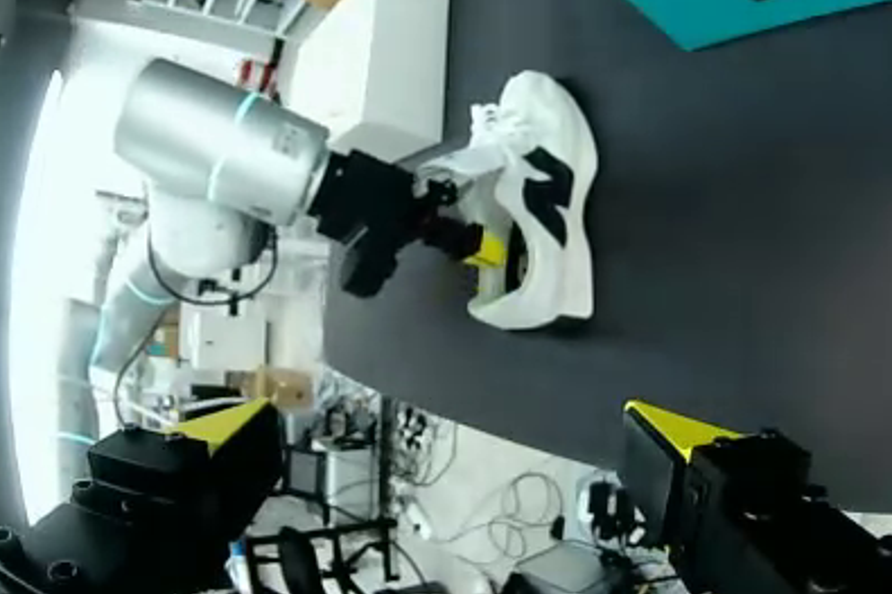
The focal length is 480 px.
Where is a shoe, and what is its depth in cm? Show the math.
Location: (531, 161)
Edge pixels: (498, 104), (557, 318)
Span in the image = sqrt((557 - 498)^2 + (318 - 104)^2) = 222 px
Physical span: about 23.5 cm
Distance from the camera = focal length * physical span / span in the image = 480 * 23.5 / 222 = 50.8 cm
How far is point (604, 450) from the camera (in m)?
0.430
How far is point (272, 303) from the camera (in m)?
3.959
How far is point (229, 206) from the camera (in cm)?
40.9
